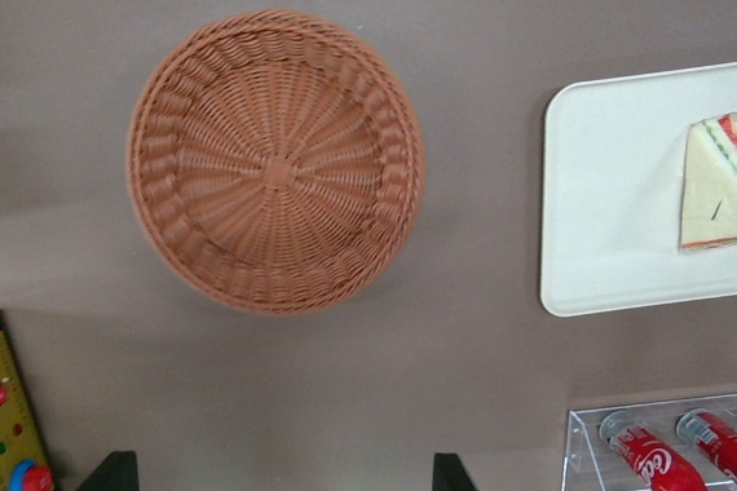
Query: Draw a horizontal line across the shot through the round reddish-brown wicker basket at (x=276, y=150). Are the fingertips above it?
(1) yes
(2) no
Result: 2
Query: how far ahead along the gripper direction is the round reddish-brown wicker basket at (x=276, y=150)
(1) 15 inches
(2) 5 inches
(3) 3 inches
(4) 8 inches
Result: 1
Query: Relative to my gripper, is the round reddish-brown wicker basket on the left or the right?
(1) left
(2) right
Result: 1
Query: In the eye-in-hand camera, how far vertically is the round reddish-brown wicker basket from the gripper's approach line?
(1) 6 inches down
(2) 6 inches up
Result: 2
